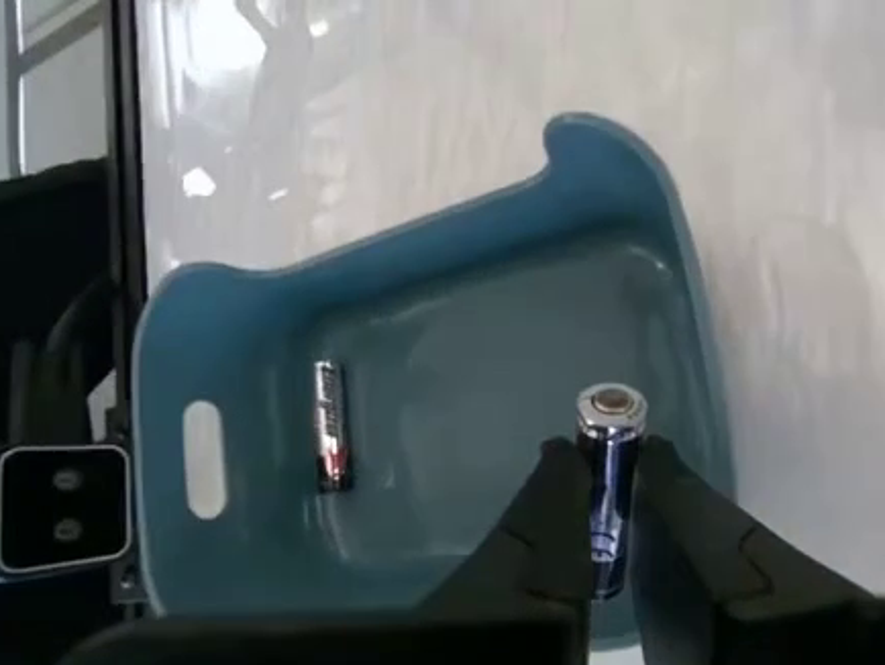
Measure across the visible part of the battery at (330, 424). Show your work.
Actual size ~ 4.2 cm
Edge pixels: (327, 359), (335, 490)
Size in the image = sqrt((335 - 327)**2 + (490 - 359)**2) = 131 px
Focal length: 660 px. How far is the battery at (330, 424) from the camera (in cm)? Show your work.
Depth = focal length * actual size / size in the image = 660 * 4.2 / 131 = 21.2 cm
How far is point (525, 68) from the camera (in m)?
0.207
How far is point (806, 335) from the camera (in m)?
0.166
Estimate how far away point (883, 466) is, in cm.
15.6
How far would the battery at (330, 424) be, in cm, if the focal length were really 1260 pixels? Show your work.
Depth = focal length * actual size / size in the image = 1260 * 4.2 / 131 = 40.4 cm
